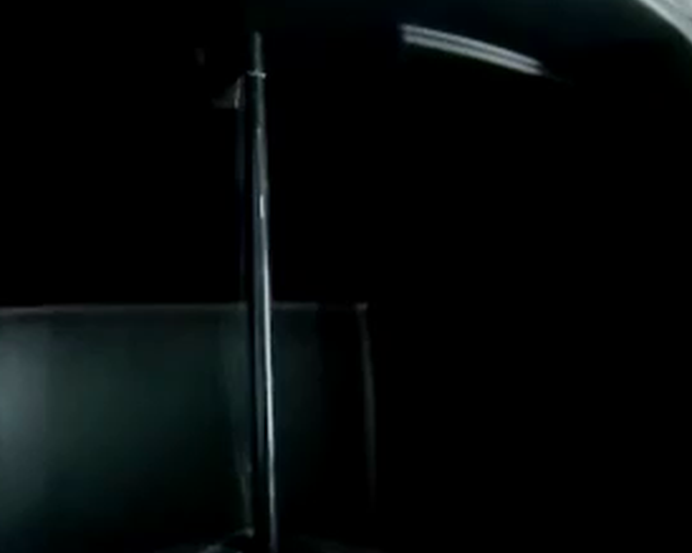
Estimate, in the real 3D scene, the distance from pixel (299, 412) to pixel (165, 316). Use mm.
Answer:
143
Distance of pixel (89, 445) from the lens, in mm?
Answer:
249
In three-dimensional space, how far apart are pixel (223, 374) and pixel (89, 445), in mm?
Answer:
134
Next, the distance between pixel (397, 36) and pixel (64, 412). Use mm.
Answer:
342
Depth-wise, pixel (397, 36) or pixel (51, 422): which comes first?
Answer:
pixel (397, 36)
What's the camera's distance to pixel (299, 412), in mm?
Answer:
304
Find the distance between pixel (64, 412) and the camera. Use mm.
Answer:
250
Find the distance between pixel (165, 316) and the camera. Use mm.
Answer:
301
